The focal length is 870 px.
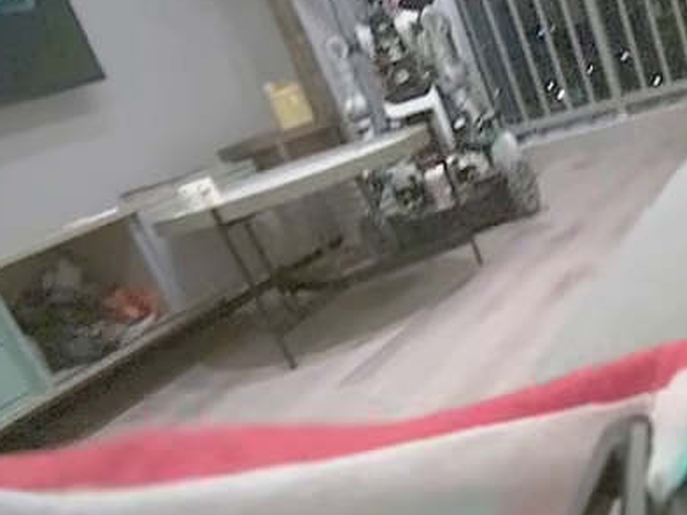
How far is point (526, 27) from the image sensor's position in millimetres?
4147

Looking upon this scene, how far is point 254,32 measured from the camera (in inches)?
149.95

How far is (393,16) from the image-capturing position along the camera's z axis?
310.9 cm

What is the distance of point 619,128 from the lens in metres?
3.90

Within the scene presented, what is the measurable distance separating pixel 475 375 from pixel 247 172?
1.64m

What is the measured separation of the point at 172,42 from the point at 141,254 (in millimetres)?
1004

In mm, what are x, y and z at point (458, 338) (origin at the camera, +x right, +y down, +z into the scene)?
(270, 198, 2159)

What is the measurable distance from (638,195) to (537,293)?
845mm

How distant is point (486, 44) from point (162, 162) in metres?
1.72

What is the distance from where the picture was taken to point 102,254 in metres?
2.92

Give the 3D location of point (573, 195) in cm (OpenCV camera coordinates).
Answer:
(84.3, -24.1, 325.8)

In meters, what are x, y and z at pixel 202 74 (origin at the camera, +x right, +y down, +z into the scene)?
(-0.481, -0.666, 3.568)

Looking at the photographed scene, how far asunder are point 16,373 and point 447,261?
4.099 feet

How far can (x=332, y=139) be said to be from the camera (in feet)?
11.57

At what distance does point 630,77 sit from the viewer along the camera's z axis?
12.960 feet

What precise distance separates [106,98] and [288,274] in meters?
0.79

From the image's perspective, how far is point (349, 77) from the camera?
3.24 meters

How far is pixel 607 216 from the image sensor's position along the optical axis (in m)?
2.73
